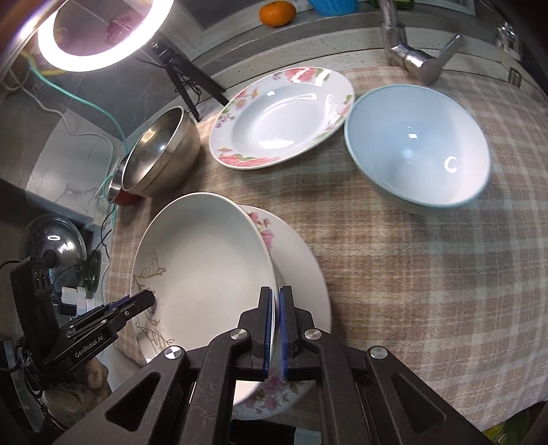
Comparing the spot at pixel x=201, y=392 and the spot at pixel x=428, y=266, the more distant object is the spot at pixel x=428, y=266.
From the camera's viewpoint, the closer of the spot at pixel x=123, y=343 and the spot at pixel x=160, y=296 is the spot at pixel x=160, y=296.
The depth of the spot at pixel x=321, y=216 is 0.183 metres.
